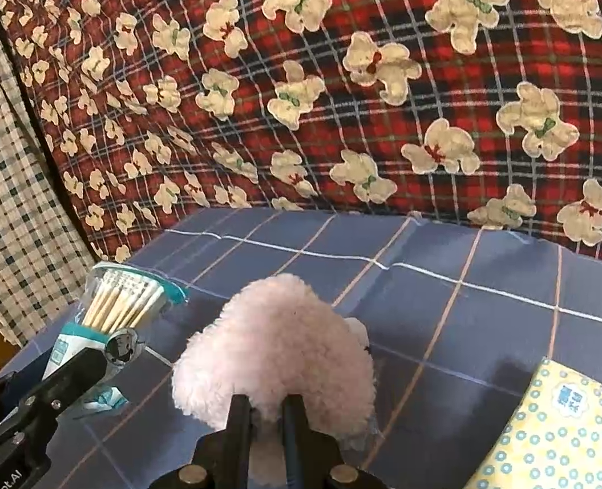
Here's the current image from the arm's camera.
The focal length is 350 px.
What's the 3D distance the surface at (526, 102) to the blue checked cloth seen at (516, 310)? I need it in cm. A rough figure will do. Tell me briefly.
approx 17 cm
What's the 3D distance the surface at (476, 290) to the surface at (117, 479)? I need it in cm. A rough figure will do. Tell me briefly.
approx 31 cm
What's the 3D distance the surface at (194, 227) to the surface at (287, 150)? I need it in cm. A rough figure will do. Tell me briefly.
approx 20 cm
What's the 3D distance the surface at (323, 80) to the surface at (315, 199)? I need it in cm. A rough figure will do. Tell me briefly.
approx 16 cm
Find which of the surface at (315, 199) and the blue checked cloth seen at (516, 310) lies farther from the camera. Answer in a sentence.
The surface at (315, 199) is the farther one.
Taking the surface at (476, 290) as the reference, how far behind it is the surface at (323, 80) in depth? I need it in cm. A rough figure will do. Answer in a sentence.
I'd say 6 cm.
Could you estimate how far the surface at (117, 479) is from the camera? I need it in cm. A rough figure will do. Tell me briefly.
Maybe 17 cm.
